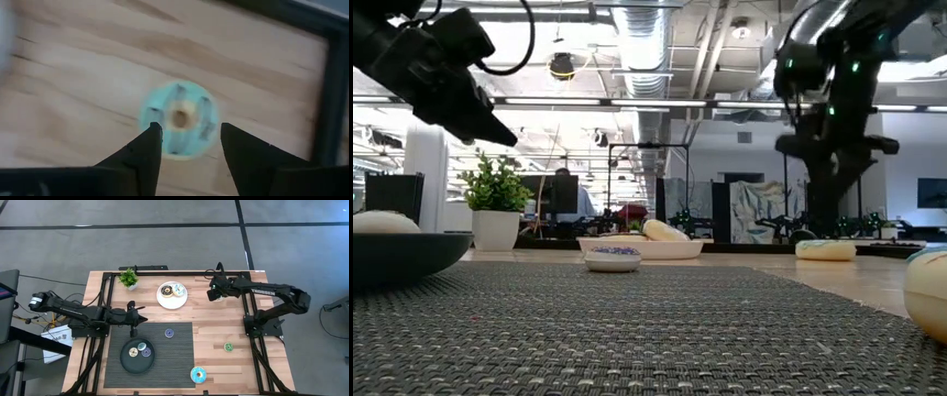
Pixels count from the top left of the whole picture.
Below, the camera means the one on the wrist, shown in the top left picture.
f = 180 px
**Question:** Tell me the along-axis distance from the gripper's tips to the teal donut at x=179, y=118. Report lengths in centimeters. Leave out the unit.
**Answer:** 6.1

